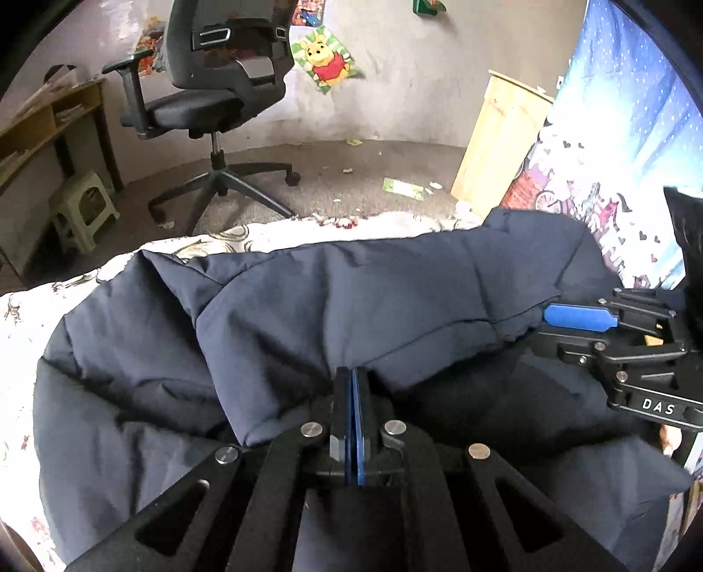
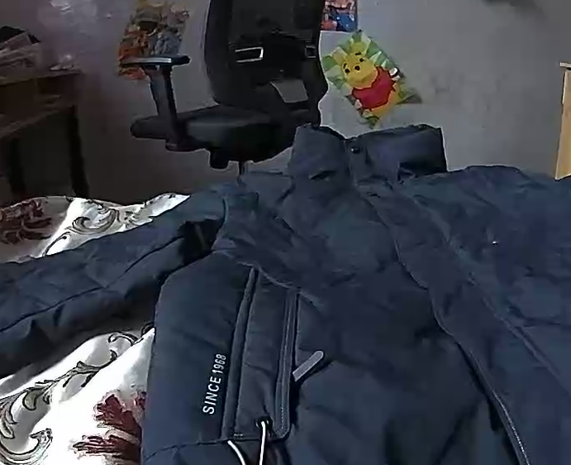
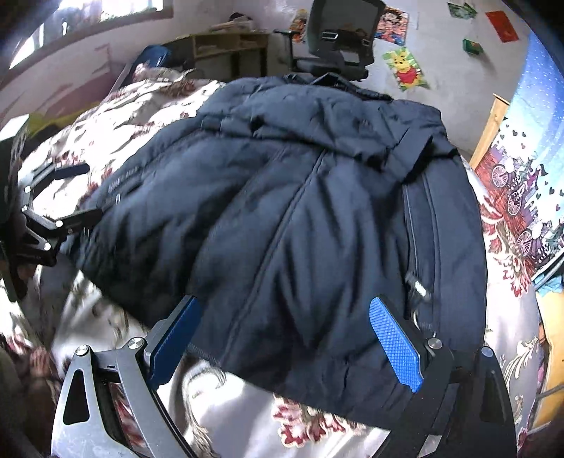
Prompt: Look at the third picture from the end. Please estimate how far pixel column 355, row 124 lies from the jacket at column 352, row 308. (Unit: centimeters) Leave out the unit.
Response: 176.1

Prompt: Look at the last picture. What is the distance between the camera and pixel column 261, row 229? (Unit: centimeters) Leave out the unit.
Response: 18.9

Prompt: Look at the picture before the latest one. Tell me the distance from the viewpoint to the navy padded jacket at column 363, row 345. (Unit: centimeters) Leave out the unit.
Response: 33.0

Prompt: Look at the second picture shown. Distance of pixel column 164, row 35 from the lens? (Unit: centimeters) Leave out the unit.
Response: 201.1

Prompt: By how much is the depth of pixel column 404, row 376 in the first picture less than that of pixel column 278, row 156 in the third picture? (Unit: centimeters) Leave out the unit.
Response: 15.8

